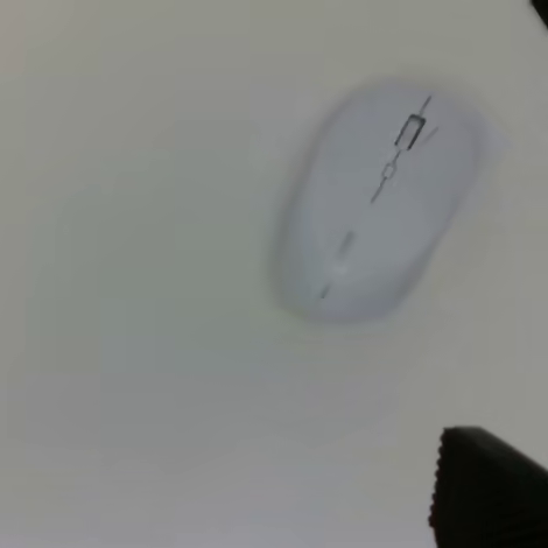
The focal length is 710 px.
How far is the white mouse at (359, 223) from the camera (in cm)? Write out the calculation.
Real size ~ 11.1 cm
Edges: (307, 314), (436, 91)
Size in the image = sqrt((436 - 307)**2 + (314 - 91)**2) = 258 px
Distance = focal length * real size / size in the image = 710 * 11.1 / 258 = 30.5 cm
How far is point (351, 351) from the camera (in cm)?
30.7
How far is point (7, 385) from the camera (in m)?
0.340
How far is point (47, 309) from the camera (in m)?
0.339
